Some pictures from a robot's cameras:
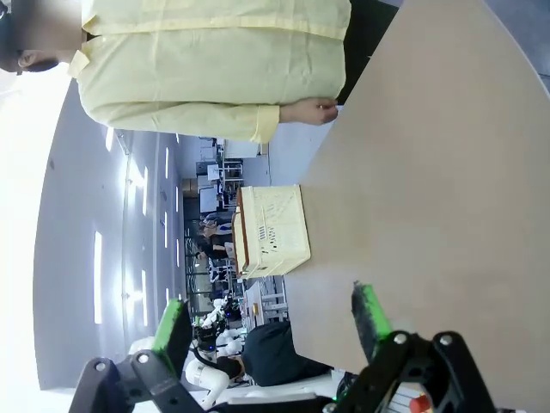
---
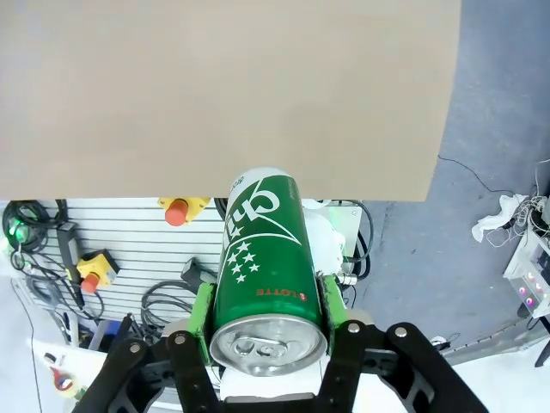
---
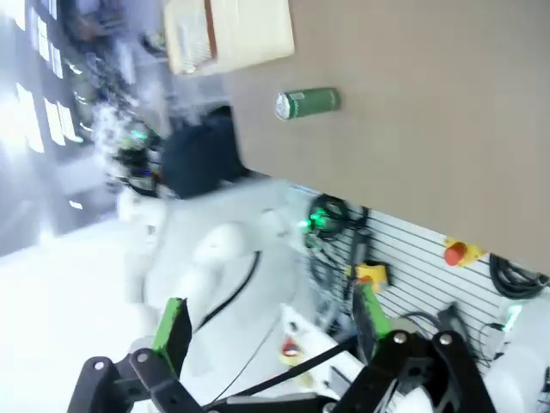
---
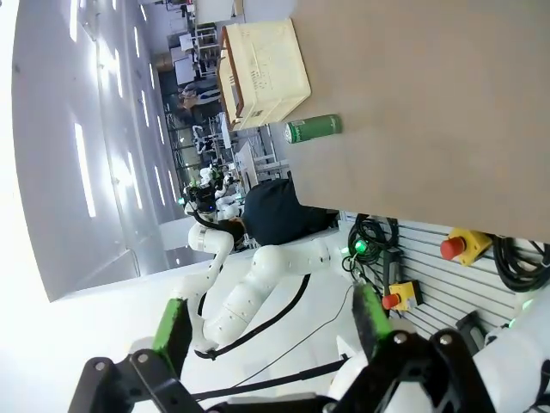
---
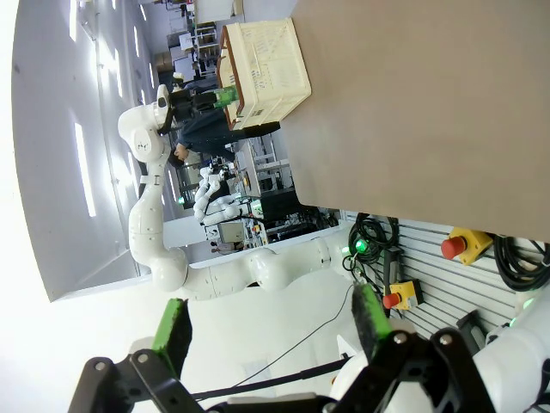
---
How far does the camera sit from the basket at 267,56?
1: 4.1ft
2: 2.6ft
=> 2: 2.6ft
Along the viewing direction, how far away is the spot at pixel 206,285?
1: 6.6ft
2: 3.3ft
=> 2: 3.3ft
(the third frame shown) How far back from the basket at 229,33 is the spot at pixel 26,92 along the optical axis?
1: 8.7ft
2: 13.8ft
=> 1: 8.7ft
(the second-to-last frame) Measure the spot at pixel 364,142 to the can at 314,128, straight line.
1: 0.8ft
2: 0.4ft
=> 2: 0.4ft
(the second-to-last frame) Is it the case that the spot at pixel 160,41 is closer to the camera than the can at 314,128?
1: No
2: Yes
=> 1: No
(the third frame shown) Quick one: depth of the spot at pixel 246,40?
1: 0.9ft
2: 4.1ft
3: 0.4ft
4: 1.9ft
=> 4: 1.9ft
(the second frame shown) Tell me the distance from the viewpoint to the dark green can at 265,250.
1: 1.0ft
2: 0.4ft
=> 2: 0.4ft
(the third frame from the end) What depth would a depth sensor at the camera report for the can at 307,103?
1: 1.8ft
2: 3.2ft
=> 1: 1.8ft
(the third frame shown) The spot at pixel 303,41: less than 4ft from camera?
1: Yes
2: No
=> 1: Yes
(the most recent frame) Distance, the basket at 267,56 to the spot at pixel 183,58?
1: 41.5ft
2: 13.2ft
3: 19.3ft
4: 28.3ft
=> 3: 19.3ft
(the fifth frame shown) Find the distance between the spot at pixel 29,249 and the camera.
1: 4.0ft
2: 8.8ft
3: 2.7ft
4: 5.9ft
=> 4: 5.9ft
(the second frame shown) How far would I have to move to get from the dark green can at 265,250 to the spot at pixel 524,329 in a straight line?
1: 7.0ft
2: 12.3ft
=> 2: 12.3ft
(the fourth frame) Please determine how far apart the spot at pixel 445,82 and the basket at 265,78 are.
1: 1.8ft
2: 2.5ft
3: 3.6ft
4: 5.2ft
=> 1: 1.8ft
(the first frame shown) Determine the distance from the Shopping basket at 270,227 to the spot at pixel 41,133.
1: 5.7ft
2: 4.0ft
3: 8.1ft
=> 3: 8.1ft
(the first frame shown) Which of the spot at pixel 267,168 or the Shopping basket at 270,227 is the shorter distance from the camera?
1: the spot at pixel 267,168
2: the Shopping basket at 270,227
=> 2: the Shopping basket at 270,227
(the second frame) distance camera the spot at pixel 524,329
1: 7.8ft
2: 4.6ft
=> 1: 7.8ft
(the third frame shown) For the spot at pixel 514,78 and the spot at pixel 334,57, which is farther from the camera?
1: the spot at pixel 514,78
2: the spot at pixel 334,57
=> 2: the spot at pixel 334,57
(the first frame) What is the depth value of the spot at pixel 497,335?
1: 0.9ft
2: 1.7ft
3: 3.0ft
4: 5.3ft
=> 1: 0.9ft
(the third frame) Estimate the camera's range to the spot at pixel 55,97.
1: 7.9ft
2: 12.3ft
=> 2: 12.3ft
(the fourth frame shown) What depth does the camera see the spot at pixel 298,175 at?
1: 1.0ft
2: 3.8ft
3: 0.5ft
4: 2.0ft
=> 2: 3.8ft
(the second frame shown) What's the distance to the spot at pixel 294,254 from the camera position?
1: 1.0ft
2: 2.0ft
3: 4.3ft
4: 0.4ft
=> 4: 0.4ft
